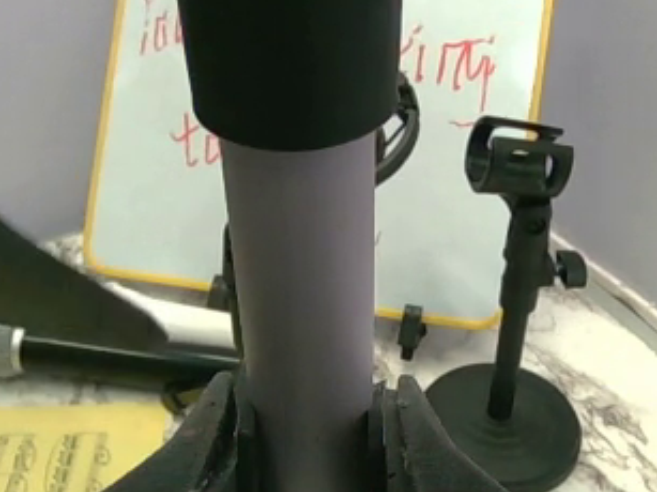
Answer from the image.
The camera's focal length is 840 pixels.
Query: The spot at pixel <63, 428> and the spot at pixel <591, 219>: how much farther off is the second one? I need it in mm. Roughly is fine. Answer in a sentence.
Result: The spot at pixel <591, 219> is farther from the camera than the spot at pixel <63, 428> by 136 mm.
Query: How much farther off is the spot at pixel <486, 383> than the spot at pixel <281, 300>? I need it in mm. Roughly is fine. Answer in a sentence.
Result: Along the depth axis, the spot at pixel <486, 383> lies beyond the spot at pixel <281, 300> by 473 mm.
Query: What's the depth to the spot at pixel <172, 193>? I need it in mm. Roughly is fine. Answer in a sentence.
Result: In this image, the depth of the spot at pixel <172, 193> is roughly 673 mm.
